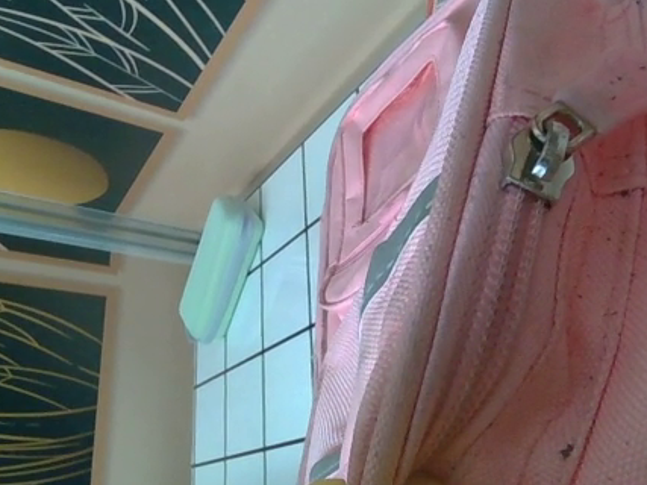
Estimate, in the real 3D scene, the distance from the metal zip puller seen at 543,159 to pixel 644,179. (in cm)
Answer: Looks like 2.8cm.
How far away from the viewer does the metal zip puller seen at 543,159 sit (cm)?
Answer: The camera is 8.6cm from the metal zip puller seen at 543,159.
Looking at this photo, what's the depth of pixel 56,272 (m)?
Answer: Around 0.810m.
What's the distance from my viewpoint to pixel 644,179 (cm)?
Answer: Its depth is about 10.1cm.
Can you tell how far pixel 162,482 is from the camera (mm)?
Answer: It's 761mm away.
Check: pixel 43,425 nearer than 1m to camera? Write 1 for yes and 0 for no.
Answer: 1
